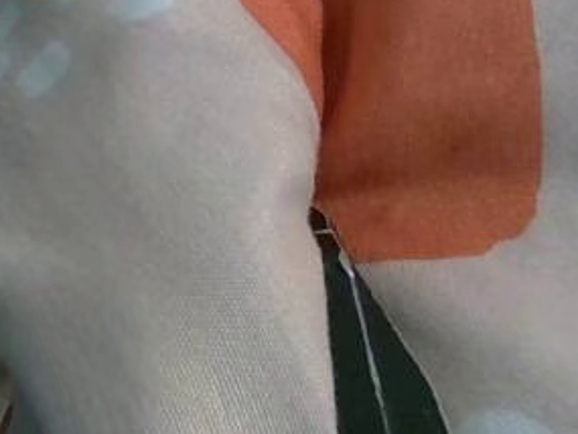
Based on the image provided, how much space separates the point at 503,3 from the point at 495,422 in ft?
0.17

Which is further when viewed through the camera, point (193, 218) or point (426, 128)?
point (426, 128)

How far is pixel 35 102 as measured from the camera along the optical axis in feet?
0.29

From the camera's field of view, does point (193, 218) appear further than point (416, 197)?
No

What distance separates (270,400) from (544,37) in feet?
0.20

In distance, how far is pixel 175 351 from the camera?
6.7cm

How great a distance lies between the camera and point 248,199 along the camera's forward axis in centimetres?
7.7

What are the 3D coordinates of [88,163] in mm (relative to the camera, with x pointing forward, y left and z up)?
(79, 19, 5)

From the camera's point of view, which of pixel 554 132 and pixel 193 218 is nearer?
pixel 193 218

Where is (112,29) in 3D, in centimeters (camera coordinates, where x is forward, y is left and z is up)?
(9.1, 2.0, 2.1)

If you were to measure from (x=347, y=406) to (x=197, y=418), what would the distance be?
0.01 m

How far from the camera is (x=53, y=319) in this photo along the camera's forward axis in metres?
0.07

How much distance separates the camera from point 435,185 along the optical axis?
0.334 ft

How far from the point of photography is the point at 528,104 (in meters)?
0.10

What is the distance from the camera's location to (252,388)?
6.8cm

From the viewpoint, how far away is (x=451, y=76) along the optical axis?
0.10 m

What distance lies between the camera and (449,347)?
9.0 centimetres

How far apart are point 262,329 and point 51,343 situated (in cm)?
1.8

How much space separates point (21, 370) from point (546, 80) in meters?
0.07

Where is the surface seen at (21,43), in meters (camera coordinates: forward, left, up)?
(0.098, 0.033, 0.021)
